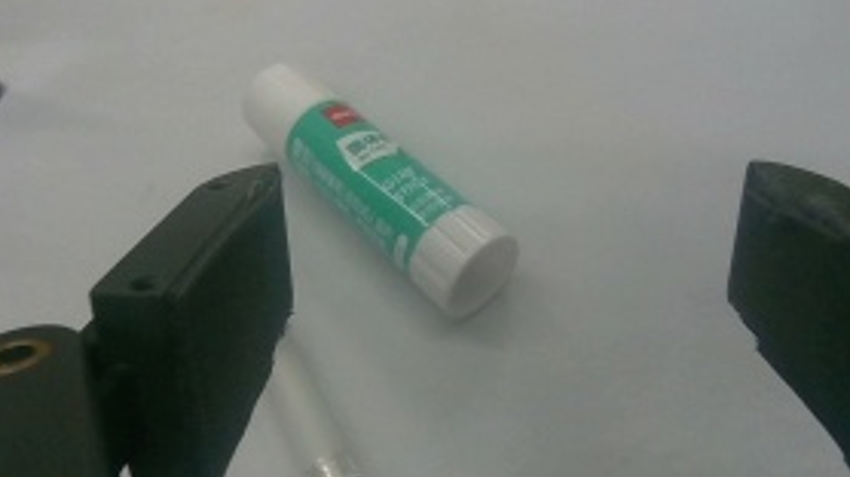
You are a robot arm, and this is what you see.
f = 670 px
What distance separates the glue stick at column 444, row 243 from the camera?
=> 6 inches
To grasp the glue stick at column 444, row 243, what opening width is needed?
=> 1 inch
